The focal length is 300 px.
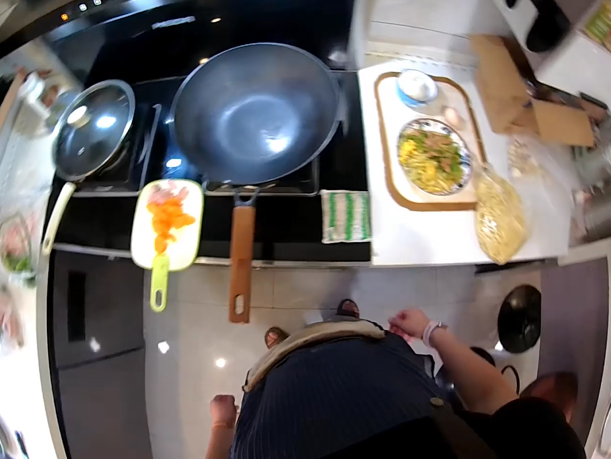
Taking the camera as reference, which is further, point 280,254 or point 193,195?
point 280,254

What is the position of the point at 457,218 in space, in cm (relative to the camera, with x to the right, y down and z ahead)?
(34.8, -2.1, 62.0)

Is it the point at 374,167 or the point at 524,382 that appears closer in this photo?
the point at 374,167

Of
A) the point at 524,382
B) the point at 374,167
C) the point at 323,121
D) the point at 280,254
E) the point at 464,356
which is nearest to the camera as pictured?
the point at 464,356

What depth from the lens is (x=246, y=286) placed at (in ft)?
1.413

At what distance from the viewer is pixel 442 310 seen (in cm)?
132.9

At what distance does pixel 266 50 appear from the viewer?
517 mm

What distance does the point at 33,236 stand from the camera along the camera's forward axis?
0.600m

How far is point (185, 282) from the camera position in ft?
4.478

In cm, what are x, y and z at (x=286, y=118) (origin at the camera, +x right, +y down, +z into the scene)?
(-3.8, -23.0, 59.0)

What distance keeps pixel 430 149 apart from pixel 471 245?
0.242 m

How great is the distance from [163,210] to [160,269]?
0.130m

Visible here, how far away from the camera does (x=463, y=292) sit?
4.320ft

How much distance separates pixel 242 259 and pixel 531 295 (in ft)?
5.232

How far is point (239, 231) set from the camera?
447mm

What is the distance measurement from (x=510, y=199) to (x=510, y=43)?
1.379ft

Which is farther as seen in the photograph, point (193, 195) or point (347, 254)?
point (347, 254)

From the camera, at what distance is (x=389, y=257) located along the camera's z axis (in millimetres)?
606

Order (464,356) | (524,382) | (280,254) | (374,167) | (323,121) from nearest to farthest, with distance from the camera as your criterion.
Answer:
1. (464,356)
2. (323,121)
3. (374,167)
4. (280,254)
5. (524,382)

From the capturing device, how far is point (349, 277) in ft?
4.391

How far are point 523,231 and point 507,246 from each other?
76 millimetres

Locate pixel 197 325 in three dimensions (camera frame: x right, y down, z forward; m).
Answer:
(-0.532, 0.482, 1.364)

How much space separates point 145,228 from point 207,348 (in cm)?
98.3
